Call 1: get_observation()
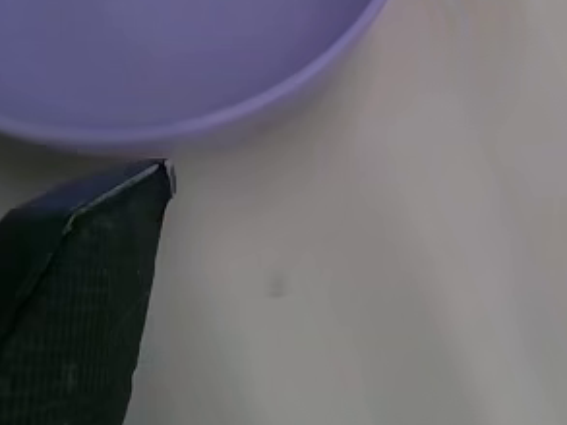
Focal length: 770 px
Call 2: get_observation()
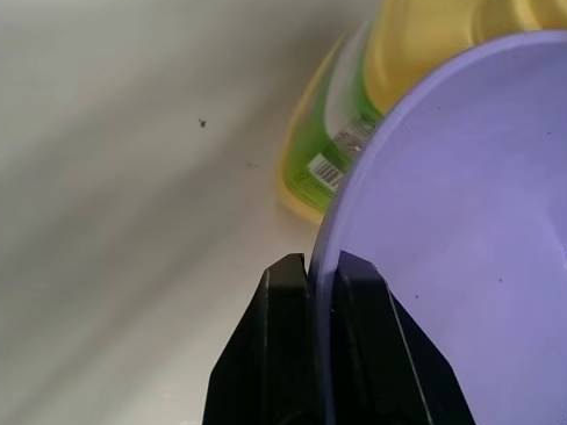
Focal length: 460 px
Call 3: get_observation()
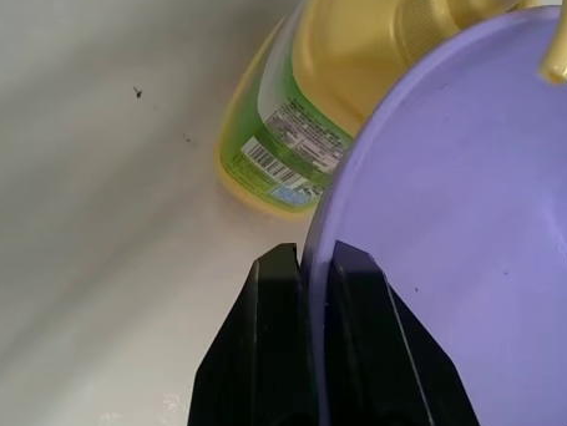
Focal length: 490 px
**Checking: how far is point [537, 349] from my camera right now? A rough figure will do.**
14 centimetres

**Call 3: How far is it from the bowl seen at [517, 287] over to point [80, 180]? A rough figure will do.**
20 centimetres

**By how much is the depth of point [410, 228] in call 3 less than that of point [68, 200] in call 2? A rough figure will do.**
11 centimetres

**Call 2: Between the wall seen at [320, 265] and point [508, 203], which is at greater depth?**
Point [508, 203]

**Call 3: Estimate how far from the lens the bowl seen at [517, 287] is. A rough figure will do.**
14 centimetres

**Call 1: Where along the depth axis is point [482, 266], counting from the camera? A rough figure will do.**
21 centimetres

